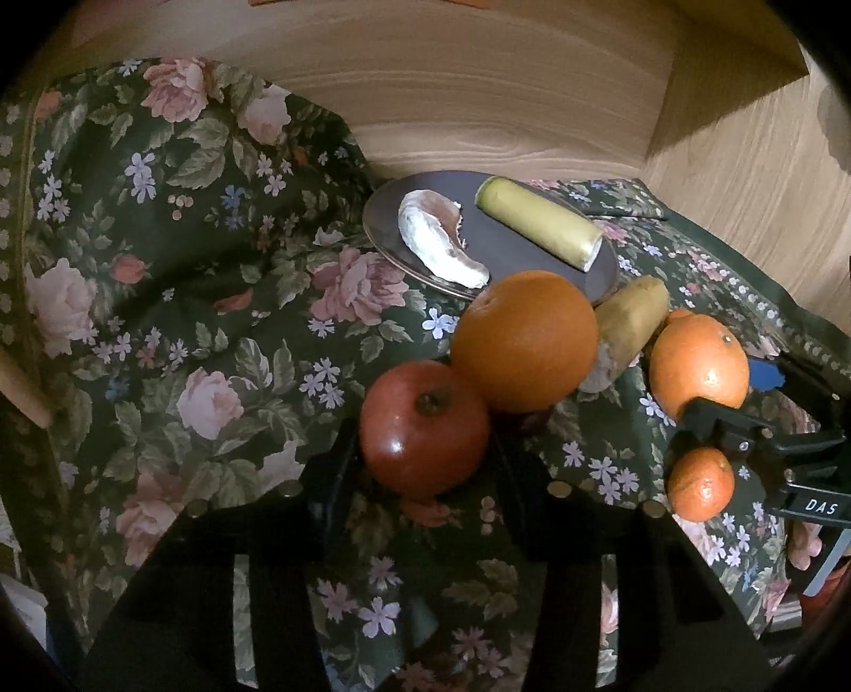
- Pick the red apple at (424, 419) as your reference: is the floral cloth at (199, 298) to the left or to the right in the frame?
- Left.
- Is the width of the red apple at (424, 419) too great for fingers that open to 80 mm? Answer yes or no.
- No.
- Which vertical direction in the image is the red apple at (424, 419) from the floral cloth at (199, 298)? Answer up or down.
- Down.
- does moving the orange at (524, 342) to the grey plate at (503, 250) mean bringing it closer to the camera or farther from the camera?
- Farther.
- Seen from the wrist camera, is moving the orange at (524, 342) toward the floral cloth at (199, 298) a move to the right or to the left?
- Left.
